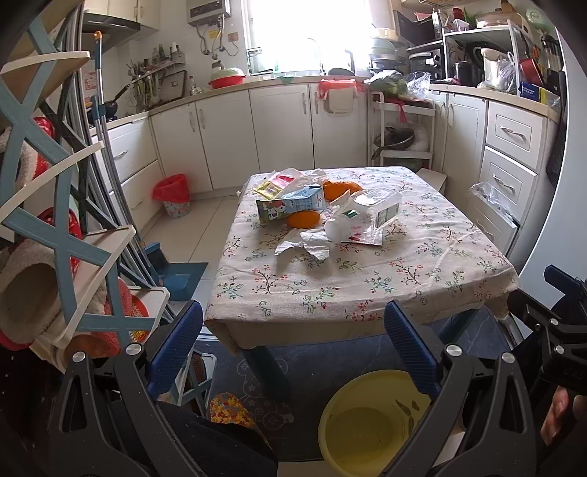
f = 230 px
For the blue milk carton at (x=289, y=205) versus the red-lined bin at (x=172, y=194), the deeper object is the red-lined bin.
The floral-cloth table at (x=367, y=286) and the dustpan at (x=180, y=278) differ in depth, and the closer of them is the floral-cloth table.
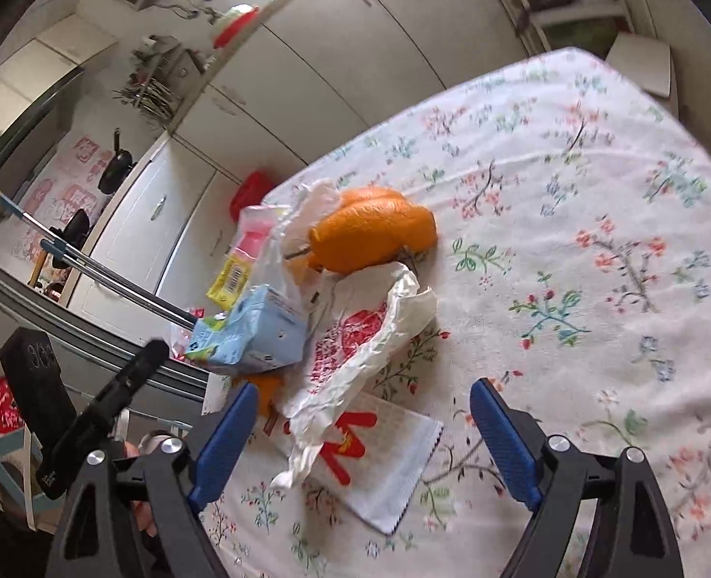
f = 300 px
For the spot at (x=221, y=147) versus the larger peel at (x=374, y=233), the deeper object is the spot at (x=221, y=147).
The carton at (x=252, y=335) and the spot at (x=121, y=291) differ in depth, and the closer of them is the carton at (x=252, y=335).
